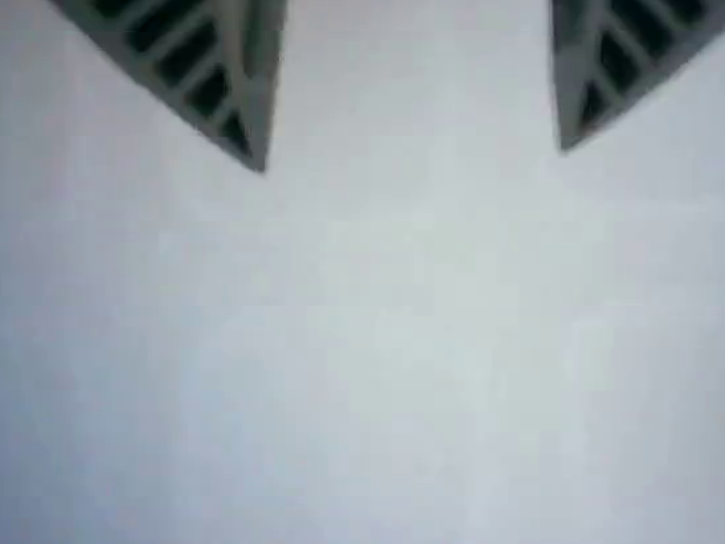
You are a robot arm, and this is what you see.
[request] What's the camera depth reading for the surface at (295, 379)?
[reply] 246 millimetres
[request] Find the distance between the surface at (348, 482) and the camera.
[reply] 256 millimetres
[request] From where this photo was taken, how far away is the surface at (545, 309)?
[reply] 242 millimetres
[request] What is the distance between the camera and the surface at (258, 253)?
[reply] 234 millimetres
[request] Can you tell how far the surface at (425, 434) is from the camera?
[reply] 253 millimetres
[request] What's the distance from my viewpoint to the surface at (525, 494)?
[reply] 259 millimetres
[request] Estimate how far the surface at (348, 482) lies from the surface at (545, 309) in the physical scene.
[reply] 108 millimetres
